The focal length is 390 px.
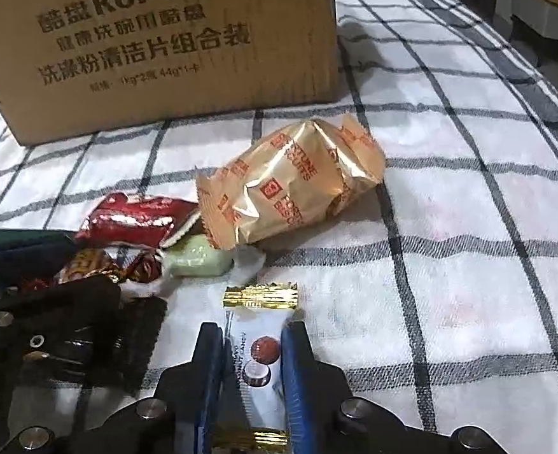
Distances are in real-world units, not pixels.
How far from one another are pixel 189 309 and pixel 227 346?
0.035 metres

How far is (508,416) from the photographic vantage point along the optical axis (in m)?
0.105

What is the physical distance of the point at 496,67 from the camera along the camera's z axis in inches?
9.83

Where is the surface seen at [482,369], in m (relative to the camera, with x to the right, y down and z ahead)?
(0.072, 0.049, 0.117)

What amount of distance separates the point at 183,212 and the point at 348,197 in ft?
0.225

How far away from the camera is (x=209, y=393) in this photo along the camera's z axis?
0.085 metres

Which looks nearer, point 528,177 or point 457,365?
point 457,365

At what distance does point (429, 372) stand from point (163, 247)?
11.1 centimetres

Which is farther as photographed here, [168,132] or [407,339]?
[168,132]

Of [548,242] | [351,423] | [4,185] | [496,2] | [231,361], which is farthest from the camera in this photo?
[496,2]

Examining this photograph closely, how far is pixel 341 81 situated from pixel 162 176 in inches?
5.24

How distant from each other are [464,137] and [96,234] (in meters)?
0.196

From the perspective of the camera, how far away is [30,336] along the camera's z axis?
94mm

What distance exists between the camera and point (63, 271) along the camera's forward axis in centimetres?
13.7

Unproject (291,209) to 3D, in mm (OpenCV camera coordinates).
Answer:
(5, -7, 146)

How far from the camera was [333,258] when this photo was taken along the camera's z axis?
0.156 m

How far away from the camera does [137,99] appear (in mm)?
221

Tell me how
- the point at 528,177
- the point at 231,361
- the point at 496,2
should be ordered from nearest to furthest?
1. the point at 231,361
2. the point at 528,177
3. the point at 496,2

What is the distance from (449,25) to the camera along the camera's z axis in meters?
0.307

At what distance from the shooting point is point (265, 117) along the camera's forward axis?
227mm

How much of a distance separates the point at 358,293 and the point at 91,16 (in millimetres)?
193

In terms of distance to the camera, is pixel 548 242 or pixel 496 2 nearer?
pixel 548 242

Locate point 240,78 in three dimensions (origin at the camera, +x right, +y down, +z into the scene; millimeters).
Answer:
(-21, -86, 214)
